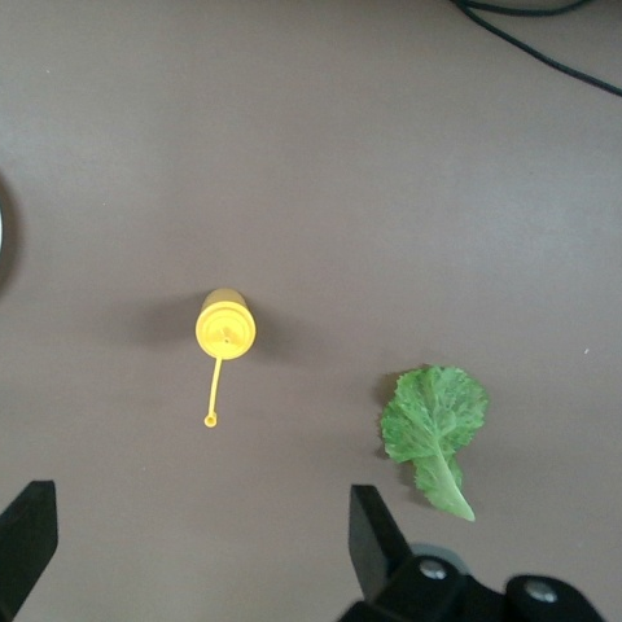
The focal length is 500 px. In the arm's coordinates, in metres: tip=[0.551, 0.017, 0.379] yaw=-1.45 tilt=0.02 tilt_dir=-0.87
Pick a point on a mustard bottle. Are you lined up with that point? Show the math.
Mustard bottle: pixel (226, 325)
Where the gripper would land: (219, 357)
Gap right in the image: about 0.005 m
Gap up in the image: about 0.026 m
Image right, in the arm's axes = (cos(yaw), sin(yaw)) = (cos(-1.45), sin(-1.45)) = (0.121, -0.993)
Image up, in the arm's axes = (-sin(yaw), cos(yaw)) = (0.993, 0.121)
Move = gap right * image right + gap up * image up = 0.005 * (0.121, -0.993) + 0.026 * (0.993, 0.121) = (0.026, -0.002) m
Target = tip + move = (0.551, 0.017) + (0.026, -0.002) = (0.577, 0.015) m
Length of the move = sqrt(0.026^2 + (-0.002)^2) = 0.026 m
Lined up (within 0.02 m)? 0.026 >= 0.02, so no
